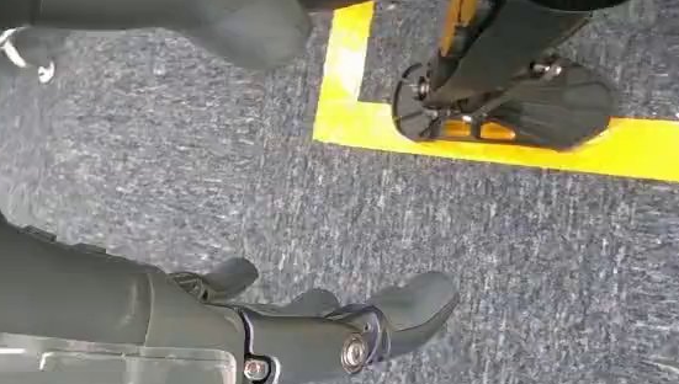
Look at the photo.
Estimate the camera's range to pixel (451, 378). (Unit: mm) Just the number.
598

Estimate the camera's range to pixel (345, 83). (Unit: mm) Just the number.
692

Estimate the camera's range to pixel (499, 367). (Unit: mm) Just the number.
578

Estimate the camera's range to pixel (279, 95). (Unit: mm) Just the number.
740

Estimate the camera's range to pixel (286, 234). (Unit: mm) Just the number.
716

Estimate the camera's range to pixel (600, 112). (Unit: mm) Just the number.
534

